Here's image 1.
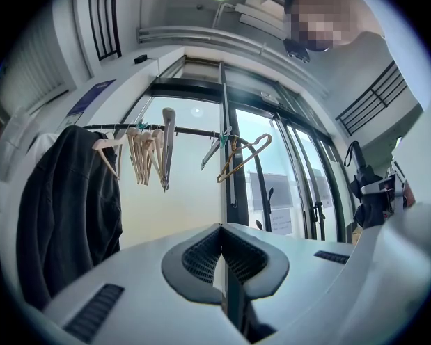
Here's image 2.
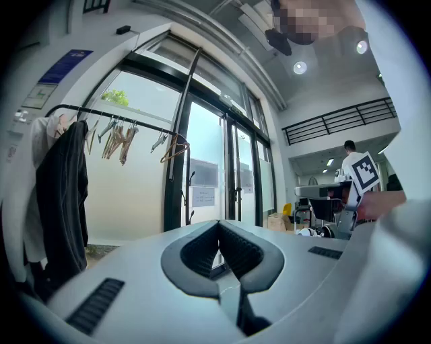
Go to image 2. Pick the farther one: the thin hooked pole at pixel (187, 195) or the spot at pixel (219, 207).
The spot at pixel (219, 207).
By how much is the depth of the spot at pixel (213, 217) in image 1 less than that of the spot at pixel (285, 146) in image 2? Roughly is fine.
263 cm.
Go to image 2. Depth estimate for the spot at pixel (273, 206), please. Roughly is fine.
Approx. 237 cm.
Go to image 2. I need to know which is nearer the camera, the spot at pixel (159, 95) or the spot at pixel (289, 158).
The spot at pixel (159, 95).
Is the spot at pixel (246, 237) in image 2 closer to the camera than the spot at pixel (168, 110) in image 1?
Yes.
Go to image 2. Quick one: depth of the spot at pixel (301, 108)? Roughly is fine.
Approx. 291 cm.
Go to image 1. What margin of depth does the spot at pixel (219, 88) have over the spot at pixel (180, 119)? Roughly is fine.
Approx. 14 cm.
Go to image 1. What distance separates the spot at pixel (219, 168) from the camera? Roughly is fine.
Approx. 78 cm.
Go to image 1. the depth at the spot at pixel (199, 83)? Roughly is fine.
Approx. 104 cm.
